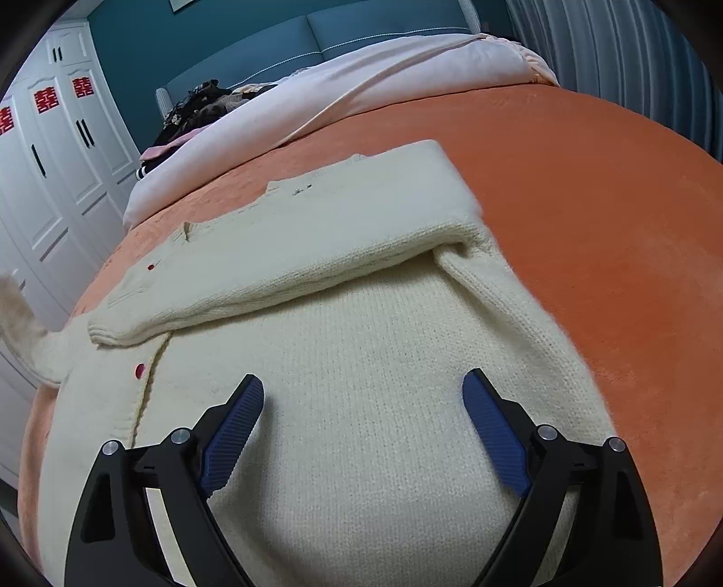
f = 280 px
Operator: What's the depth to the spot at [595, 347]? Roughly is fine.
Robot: It's about 9 cm away.
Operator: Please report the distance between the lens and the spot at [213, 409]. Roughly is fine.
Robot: Close to 8 cm.
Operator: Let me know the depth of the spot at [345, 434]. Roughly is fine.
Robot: That's 10 cm.
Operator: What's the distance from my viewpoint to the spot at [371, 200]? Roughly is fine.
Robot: The depth is 18 cm.
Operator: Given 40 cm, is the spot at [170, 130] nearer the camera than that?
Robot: no
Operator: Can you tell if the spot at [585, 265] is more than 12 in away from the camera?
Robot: no
